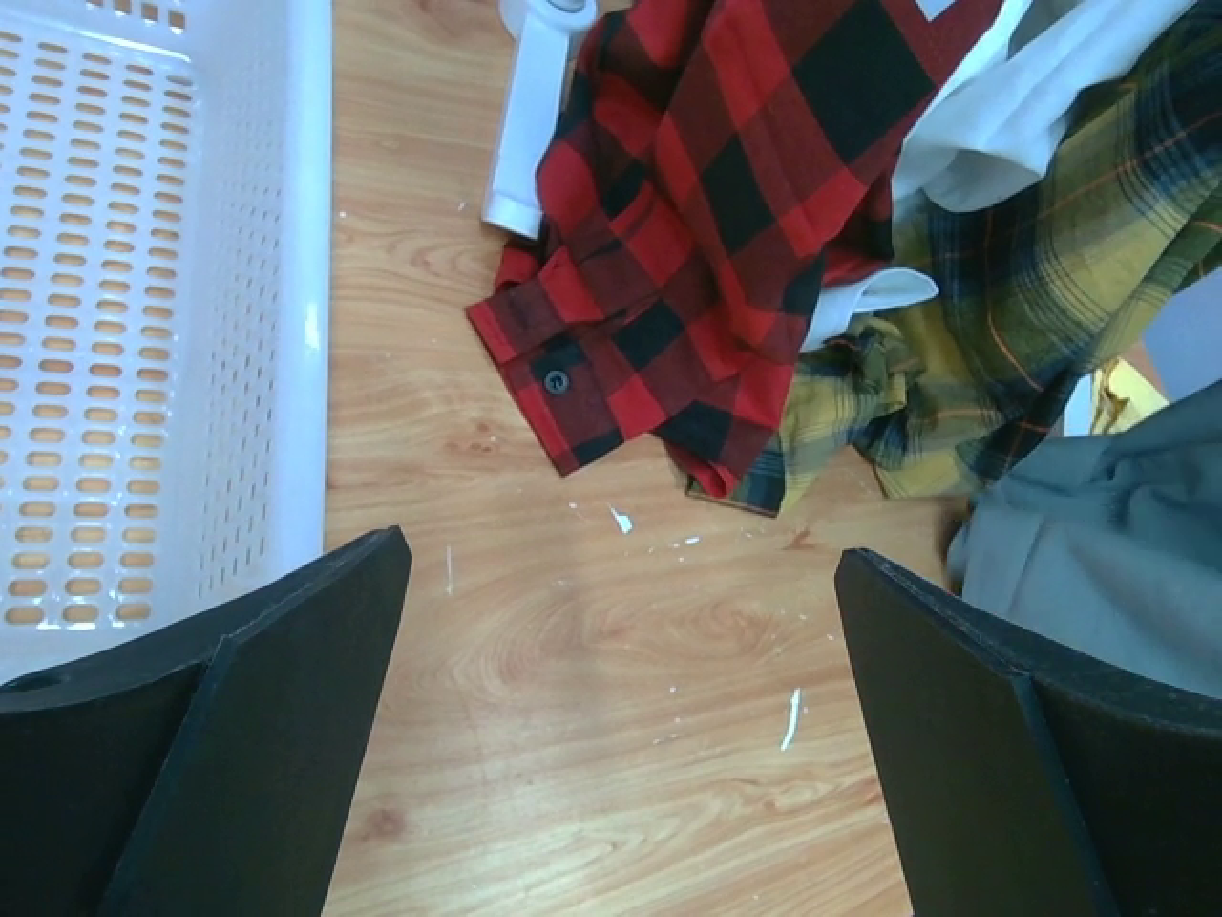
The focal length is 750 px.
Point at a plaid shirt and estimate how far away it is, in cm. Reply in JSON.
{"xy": [718, 163], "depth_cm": 30.3}
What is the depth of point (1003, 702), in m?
0.084
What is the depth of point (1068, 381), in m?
0.432
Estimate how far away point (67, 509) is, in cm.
27.1
